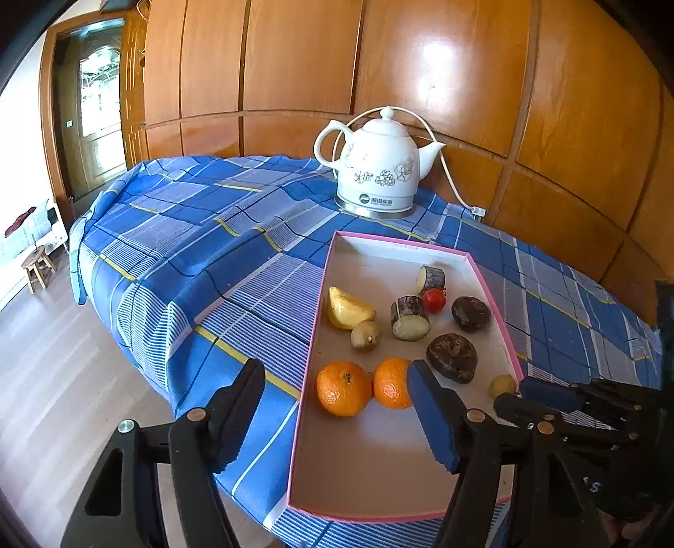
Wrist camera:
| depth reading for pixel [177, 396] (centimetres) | 19 |
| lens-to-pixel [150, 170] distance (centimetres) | 57 |
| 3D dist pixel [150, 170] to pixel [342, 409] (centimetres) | 84 |
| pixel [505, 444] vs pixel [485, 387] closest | pixel [505, 444] |
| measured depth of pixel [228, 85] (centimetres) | 58 |
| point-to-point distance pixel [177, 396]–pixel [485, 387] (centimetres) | 28 |
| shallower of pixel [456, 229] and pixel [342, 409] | pixel [342, 409] |
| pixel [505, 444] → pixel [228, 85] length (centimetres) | 97 |
